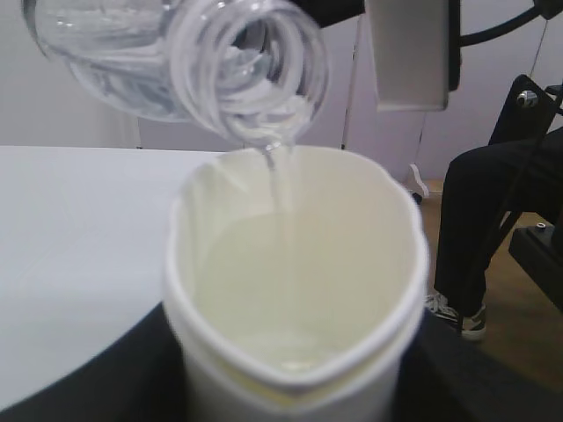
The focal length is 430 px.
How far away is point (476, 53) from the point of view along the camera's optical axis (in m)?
1.805

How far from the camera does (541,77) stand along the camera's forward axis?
1859 mm

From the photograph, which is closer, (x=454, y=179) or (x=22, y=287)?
(x=22, y=287)

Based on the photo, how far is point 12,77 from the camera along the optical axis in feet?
2.651

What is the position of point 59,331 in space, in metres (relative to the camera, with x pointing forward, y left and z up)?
(0.265, 0.135, -0.082)

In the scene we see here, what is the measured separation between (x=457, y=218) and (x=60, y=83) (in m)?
0.978

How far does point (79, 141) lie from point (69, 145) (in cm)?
5.7

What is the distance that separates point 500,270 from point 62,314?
156.3 centimetres

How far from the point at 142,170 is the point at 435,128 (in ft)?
5.669

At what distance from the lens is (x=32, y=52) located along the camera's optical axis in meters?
0.859

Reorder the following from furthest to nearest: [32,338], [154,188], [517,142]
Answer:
[517,142] → [154,188] → [32,338]

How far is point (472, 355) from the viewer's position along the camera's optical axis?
0.237 ft

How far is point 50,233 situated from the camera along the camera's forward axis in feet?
1.171

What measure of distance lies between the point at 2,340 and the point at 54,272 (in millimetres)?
63

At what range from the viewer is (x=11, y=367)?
9.46 inches

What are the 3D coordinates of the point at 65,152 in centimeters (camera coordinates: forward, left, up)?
(50.1, 24.8, 5.1)

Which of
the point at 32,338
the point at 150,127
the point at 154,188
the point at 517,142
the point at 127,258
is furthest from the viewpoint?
the point at 150,127

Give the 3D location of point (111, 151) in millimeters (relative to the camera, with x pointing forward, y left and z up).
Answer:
(509, 199, 53)

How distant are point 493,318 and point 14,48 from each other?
1396mm

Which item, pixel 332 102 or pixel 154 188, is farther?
pixel 332 102

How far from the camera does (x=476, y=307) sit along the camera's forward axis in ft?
3.982

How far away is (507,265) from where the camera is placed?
155.8 cm
